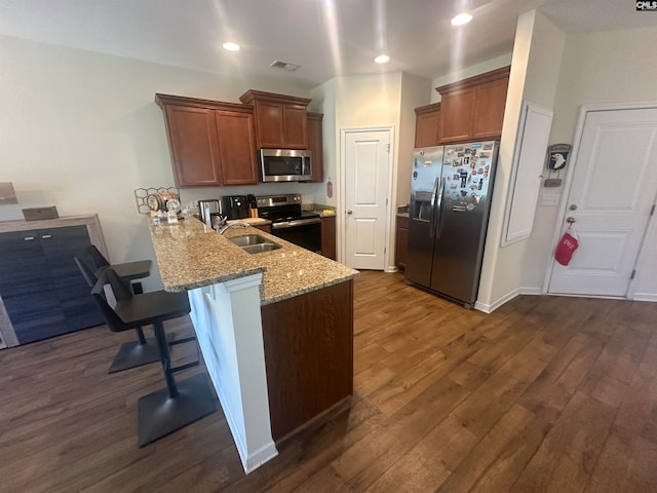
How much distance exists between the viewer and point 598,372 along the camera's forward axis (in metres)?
2.00

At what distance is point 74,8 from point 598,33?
15.2ft

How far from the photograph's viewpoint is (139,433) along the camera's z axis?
5.19 feet

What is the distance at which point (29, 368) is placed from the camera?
7.07ft

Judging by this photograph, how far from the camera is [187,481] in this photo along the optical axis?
1341 mm

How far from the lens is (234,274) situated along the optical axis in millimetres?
1073

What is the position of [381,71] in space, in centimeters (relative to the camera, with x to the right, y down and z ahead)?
(70, -231, 349)

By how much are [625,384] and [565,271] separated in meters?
1.67

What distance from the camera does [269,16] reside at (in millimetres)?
2203

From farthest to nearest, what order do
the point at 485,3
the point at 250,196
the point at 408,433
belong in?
the point at 250,196
the point at 485,3
the point at 408,433

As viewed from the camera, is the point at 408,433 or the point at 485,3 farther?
the point at 485,3

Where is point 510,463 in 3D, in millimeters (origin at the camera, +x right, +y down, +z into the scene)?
(953, 1136, 1384)

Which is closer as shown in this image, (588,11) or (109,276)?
(109,276)

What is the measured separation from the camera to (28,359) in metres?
2.25

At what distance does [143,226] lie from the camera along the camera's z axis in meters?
3.27

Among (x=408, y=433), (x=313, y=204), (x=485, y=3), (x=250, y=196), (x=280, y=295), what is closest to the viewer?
(x=280, y=295)

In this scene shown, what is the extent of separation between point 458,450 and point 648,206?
338 centimetres

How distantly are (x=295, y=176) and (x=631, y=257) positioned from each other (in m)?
4.15

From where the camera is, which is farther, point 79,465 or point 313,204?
point 313,204

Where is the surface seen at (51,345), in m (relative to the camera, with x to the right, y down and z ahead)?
(-2.55, 0.91, 2.43)

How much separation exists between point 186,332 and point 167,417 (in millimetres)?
1091

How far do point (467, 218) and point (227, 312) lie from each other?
100 inches

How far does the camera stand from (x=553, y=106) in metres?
2.80
